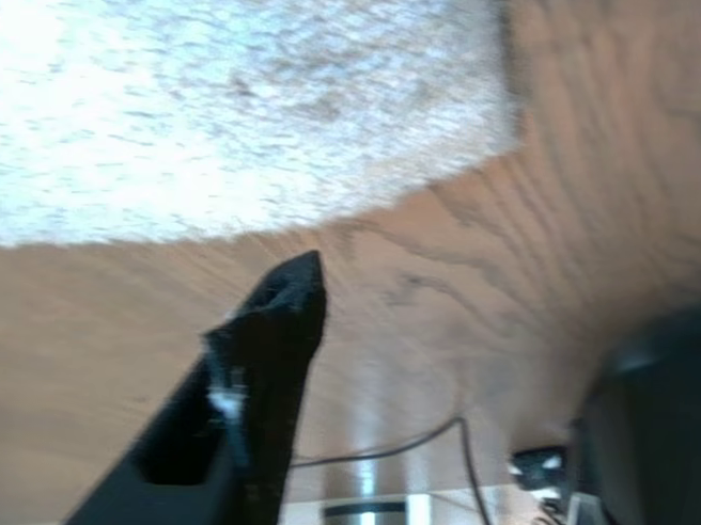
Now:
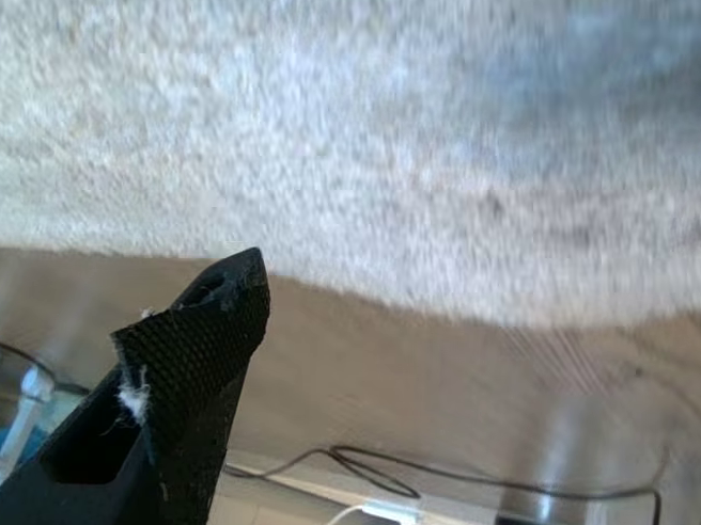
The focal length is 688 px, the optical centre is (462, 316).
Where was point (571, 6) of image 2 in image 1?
out of view
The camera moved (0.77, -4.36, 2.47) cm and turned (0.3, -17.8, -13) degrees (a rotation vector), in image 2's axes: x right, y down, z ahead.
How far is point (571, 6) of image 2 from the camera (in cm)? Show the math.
In image 1: out of view, so can't triangulate
Depth ~ 13.8 cm
